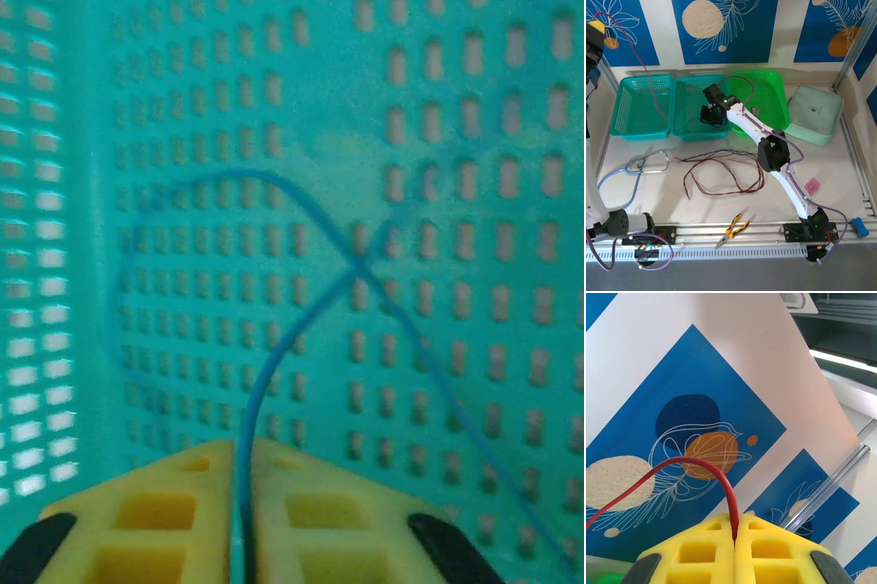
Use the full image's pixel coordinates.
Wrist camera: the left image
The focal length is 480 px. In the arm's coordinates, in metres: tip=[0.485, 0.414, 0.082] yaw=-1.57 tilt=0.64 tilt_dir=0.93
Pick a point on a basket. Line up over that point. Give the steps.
Basket: pixel (482, 146)
Where the gripper would land: (335, 389)
Offset right in the image: about 0.035 m
Offset up in the image: about 0.067 m
Image right, in the arm's axes = (cos(yaw), sin(yaw)) = (cos(-1.57), sin(-1.57)) = (0.001, -1.000)
Image up, in the arm's axes = (-sin(yaw), cos(yaw)) = (1.000, 0.001)
Move = offset right * image right + offset up * image up = 0.035 * (0.001, -1.000) + 0.067 * (1.000, 0.001) = (0.067, -0.035) m
Goal = tip + move = (0.485, 0.414) + (0.067, -0.035) = (0.552, 0.379) m
Length of the move = sqrt(0.067^2 + (-0.035)^2) = 0.076 m
Already lined up (within 0.02 m)? 0.076 >= 0.02, so no
